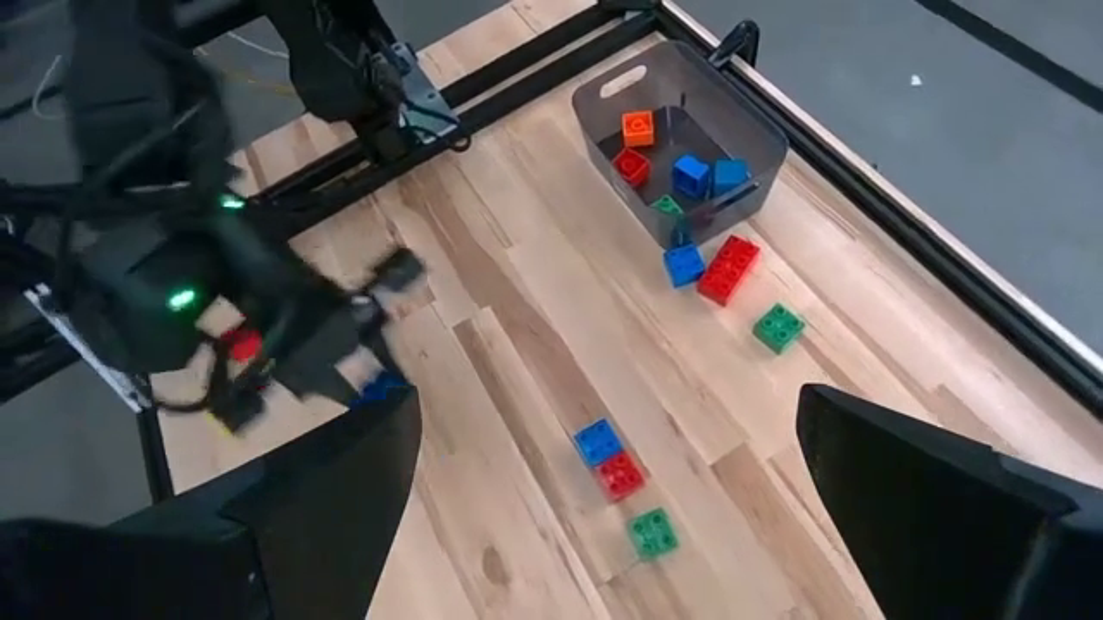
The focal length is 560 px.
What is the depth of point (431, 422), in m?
0.532
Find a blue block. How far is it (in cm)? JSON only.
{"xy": [595, 440], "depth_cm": 48.1}
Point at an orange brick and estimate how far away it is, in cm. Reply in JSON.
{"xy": [638, 123], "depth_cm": 60.9}
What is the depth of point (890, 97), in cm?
163.3
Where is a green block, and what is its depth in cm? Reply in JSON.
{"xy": [779, 326], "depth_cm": 49.8}
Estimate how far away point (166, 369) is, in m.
0.312
